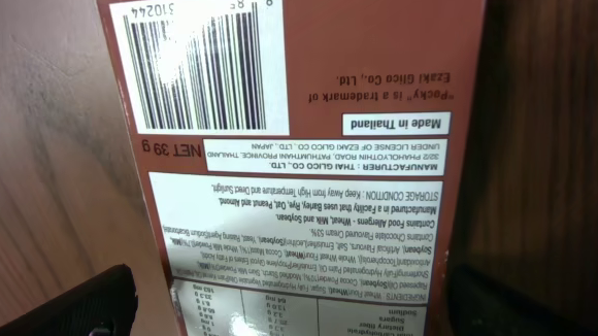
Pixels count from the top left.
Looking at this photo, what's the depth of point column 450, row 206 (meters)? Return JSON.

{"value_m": 0.072}

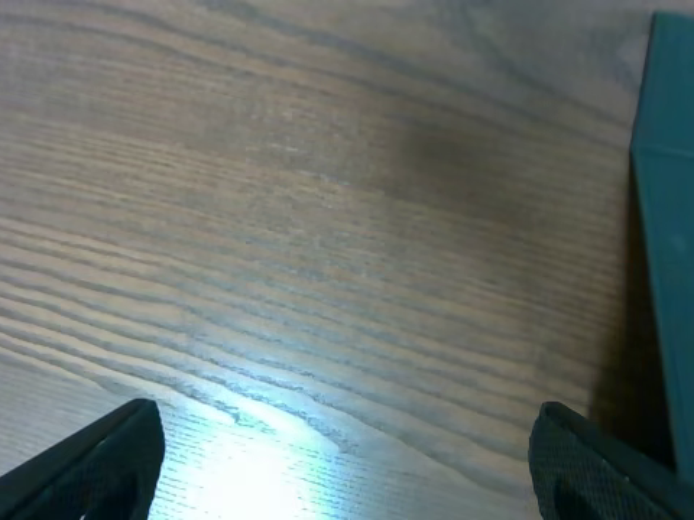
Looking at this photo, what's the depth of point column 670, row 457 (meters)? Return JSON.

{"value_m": 0.230}

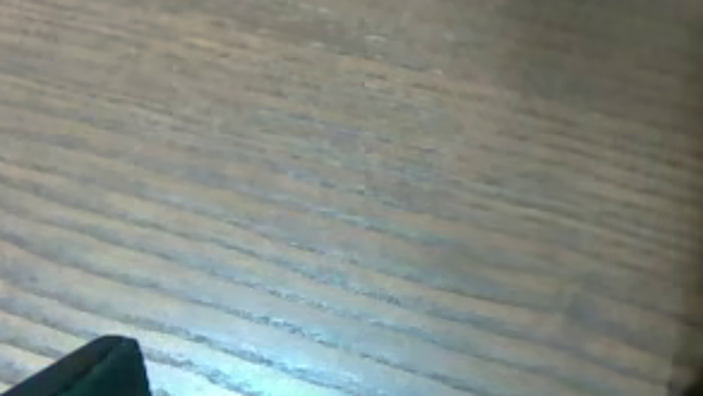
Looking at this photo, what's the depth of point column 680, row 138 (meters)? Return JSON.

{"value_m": 0.257}

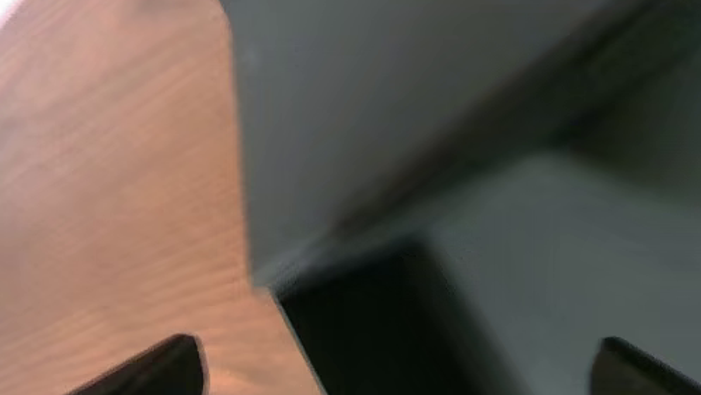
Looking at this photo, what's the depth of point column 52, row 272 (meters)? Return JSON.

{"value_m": 0.363}

